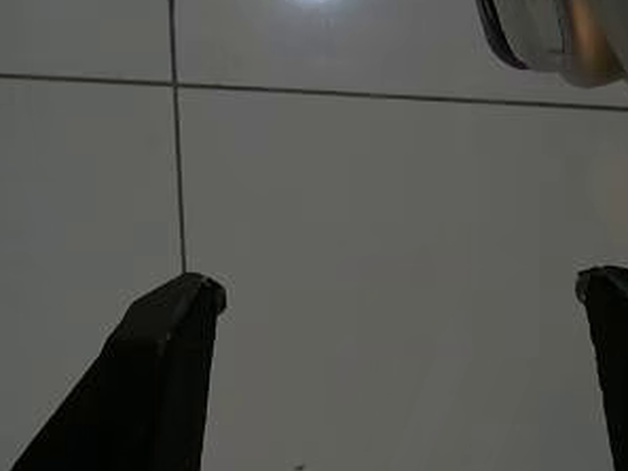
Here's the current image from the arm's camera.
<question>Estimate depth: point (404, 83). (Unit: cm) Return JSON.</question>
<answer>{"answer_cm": 64.2}</answer>
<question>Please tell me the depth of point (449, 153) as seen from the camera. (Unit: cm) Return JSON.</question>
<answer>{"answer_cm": 66.2}</answer>
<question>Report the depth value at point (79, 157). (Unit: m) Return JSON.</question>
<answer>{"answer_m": 0.696}</answer>
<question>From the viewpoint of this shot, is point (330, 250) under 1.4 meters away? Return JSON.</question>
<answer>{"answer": true}</answer>
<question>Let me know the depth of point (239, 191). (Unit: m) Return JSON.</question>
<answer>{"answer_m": 0.693}</answer>
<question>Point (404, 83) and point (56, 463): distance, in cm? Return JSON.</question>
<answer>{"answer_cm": 59.0}</answer>
